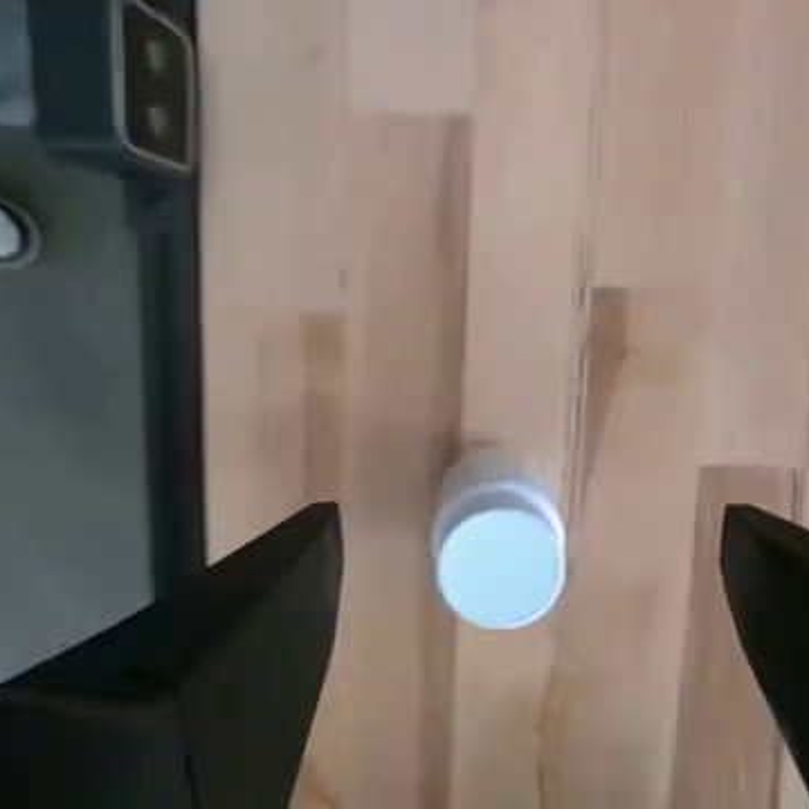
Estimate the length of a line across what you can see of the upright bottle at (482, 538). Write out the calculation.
Actual size ≈ 3.8 cm
Opposite edges: (432, 538), (565, 538)
Size in pixels = 565 − 432 = 133 px
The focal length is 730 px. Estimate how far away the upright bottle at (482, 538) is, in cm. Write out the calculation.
Distance from the camera = focal length × actual size / size in pixels = 730 × 3.8 / 133 = 20.9 cm
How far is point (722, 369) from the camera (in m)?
0.264
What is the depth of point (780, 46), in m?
0.246
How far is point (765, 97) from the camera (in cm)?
24.9
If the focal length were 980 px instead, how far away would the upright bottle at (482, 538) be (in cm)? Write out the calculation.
Distance from the camera = focal length × actual size / size in pixels = 980 × 3.8 / 133 = 28.0 cm
